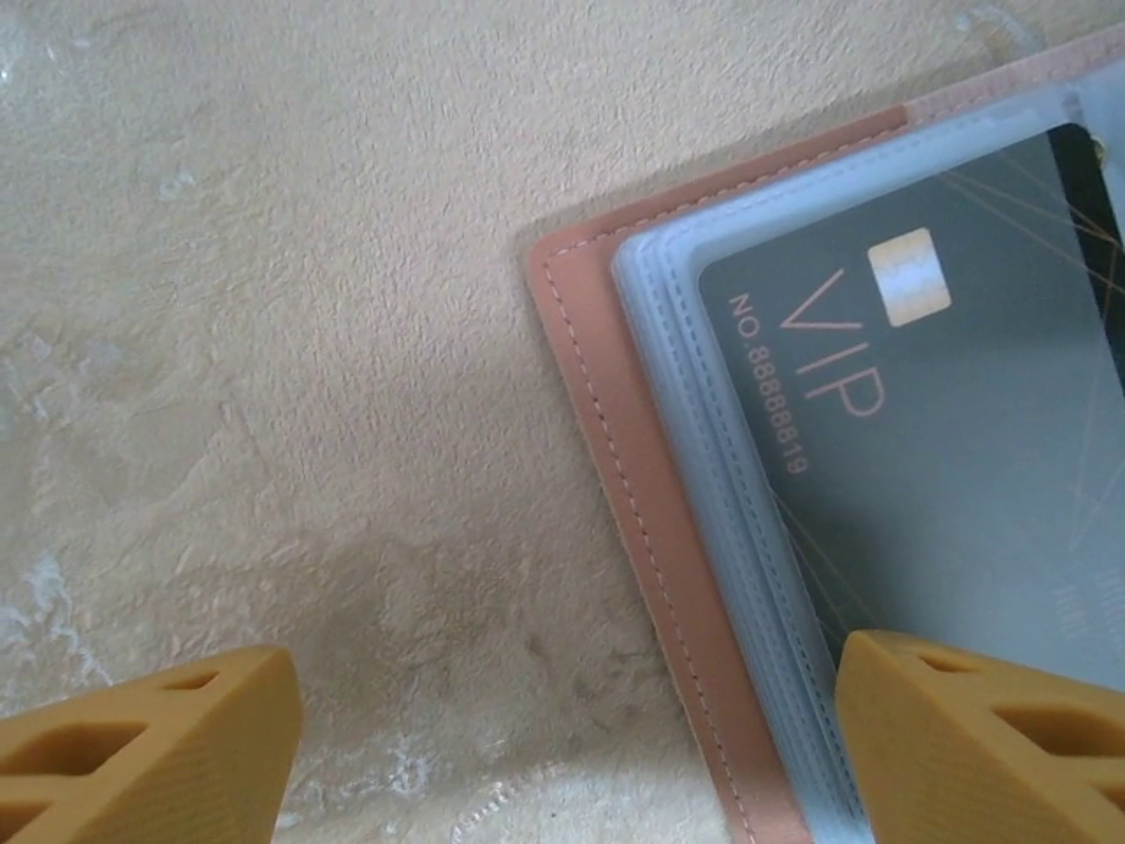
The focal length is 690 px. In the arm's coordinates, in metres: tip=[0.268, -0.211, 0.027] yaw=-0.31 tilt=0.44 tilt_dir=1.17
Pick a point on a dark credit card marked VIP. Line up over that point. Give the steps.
Dark credit card marked VIP: at (932, 458)
Going straight down, the gripper lands at: (557, 638)
Gap right in the image ≈ 0.050 m
Gap up in the image ≈ 0.029 m
Image right, in the arm's axes = (cos(yaw), sin(yaw)) = (cos(-0.31), sin(-0.31)) = (0.952, -0.305)
Image up, in the arm's axes = (-sin(yaw), cos(yaw)) = (0.305, 0.952)
Move = gap right × image right + gap up × image up = 0.050 × (0.952, -0.305) + 0.029 × (0.305, 0.952) = (0.056, 0.012) m
Goal = tip + move = (0.268, -0.211) + (0.056, 0.012) = (0.324, -0.199) m
Length of the move = √(0.056² + 0.012²) = 0.057 m
Lined up before the move (within 0.02 m)? 0.057 ≥ 0.02, so no
